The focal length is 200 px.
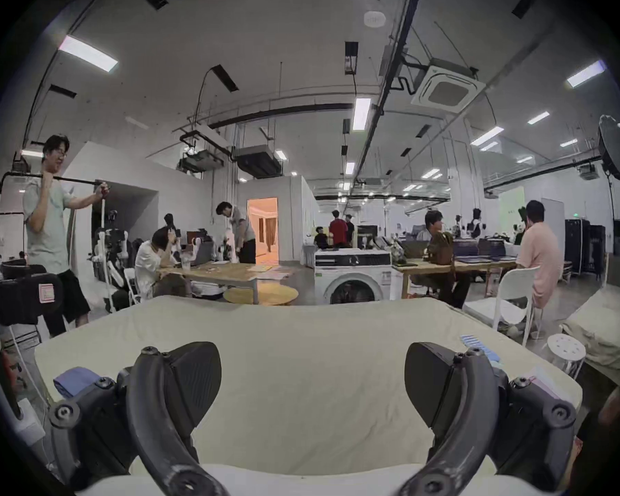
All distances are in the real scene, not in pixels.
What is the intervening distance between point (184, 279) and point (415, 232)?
8.862ft

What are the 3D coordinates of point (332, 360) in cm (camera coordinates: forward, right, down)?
(56.7, 7.4, 36.4)

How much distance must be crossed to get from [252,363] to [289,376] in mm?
137

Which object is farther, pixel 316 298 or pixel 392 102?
pixel 392 102

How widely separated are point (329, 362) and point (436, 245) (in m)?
1.328

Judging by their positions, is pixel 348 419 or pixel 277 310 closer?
pixel 348 419

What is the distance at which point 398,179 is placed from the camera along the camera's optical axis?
8.016m

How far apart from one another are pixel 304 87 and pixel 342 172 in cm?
455.1

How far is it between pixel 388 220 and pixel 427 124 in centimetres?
421.7

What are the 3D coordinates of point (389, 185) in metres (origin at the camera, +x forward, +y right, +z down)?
(8.141, 3.616, -2.860)

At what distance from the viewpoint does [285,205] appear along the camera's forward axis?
6.415 meters

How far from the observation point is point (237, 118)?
357.1 cm

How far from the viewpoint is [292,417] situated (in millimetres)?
330

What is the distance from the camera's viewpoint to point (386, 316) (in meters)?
0.893

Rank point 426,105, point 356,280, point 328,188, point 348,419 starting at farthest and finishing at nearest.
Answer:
point 328,188 → point 426,105 → point 356,280 → point 348,419

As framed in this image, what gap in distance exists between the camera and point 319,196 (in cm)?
850.1

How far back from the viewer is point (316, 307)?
3.673 feet

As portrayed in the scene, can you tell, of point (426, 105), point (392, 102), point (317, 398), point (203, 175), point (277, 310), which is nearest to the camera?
point (317, 398)

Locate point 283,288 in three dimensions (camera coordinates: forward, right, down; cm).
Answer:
(217.8, -30.8, 46.0)

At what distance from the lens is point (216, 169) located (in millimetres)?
5815

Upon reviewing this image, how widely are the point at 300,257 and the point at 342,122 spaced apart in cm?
515.6

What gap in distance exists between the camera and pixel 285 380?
46.6 cm

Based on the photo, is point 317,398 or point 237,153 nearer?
point 317,398
